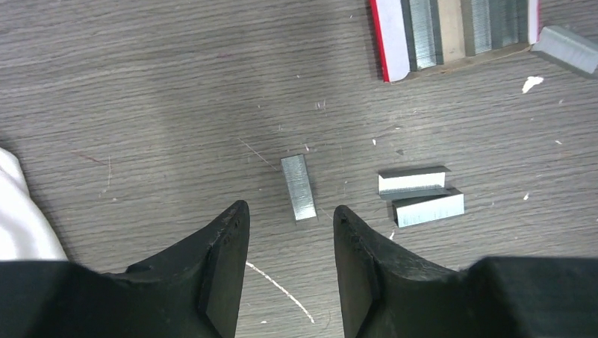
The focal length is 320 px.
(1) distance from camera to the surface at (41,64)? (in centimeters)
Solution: Its depth is about 14.5 cm.
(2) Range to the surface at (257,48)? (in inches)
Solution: Close to 5.9 in.
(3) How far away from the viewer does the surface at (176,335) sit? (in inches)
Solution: That's 2.4 in.
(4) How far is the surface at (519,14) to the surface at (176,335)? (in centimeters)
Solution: Somewhere around 18.7 cm.
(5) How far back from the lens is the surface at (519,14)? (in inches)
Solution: Estimated at 5.9 in.
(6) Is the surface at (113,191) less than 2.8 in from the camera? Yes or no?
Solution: no
